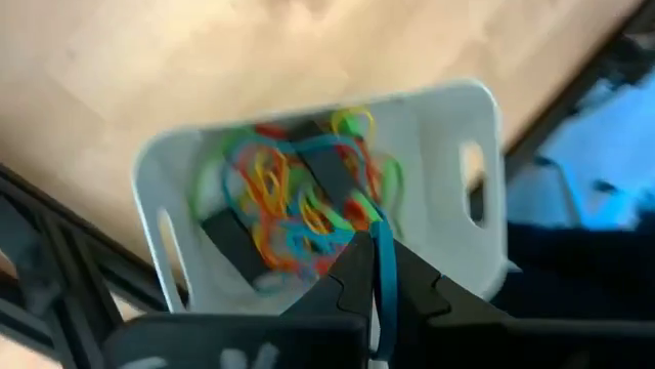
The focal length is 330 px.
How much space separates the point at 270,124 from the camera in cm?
21.9

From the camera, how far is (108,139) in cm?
20.8

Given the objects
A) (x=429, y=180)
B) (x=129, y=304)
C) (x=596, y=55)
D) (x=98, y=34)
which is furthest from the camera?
(x=596, y=55)

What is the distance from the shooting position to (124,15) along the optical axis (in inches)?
7.78

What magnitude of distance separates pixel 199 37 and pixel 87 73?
0.07 metres

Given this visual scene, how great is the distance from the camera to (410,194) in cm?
27.4

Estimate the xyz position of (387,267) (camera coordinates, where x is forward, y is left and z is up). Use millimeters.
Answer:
(80, -14, -19)

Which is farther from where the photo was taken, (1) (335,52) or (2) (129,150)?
(1) (335,52)

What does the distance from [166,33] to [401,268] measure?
0.21 metres

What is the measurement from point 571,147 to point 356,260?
344 mm

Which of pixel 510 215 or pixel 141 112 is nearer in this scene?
pixel 141 112

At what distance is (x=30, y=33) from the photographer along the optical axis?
0.613 ft

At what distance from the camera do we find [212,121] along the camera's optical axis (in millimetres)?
223

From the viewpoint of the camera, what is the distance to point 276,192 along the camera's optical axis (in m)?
0.22

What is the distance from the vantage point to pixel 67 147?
20.3 cm

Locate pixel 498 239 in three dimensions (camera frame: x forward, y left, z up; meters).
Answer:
(0.210, -0.107, -0.033)

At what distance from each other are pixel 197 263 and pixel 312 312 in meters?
0.17
